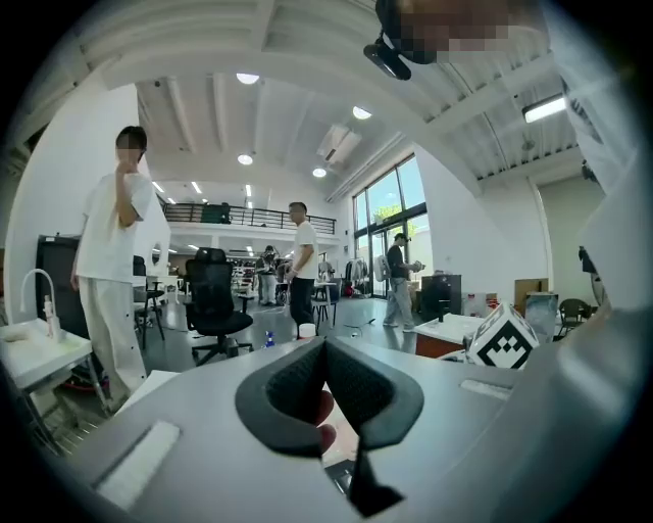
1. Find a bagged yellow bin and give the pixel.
There isn't a bagged yellow bin in this view.
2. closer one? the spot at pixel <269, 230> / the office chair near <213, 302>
The office chair near <213, 302> is closer.
